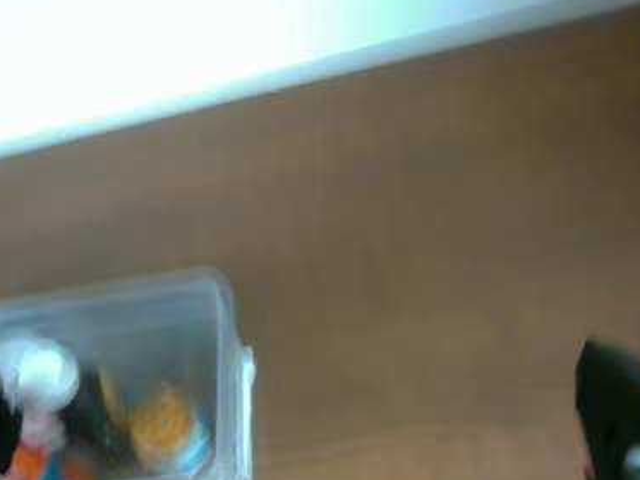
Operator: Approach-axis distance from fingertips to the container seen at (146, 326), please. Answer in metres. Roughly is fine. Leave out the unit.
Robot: 0.24
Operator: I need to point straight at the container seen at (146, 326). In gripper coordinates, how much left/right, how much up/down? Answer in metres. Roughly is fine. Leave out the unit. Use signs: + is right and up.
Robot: (-0.09, -0.19)
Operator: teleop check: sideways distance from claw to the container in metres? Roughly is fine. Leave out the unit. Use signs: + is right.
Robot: -0.09
